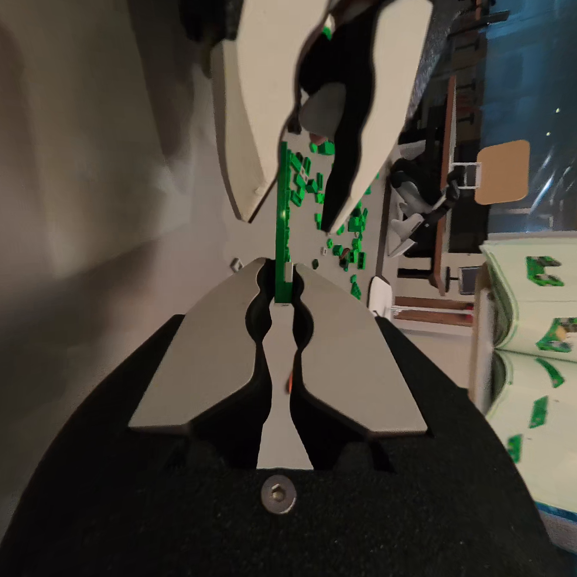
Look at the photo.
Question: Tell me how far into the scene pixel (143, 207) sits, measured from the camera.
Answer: 0.14 m

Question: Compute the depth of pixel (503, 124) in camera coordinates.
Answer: 3.85 m

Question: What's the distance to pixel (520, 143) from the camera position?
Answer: 1.67 m

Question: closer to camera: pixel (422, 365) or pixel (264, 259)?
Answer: pixel (422, 365)

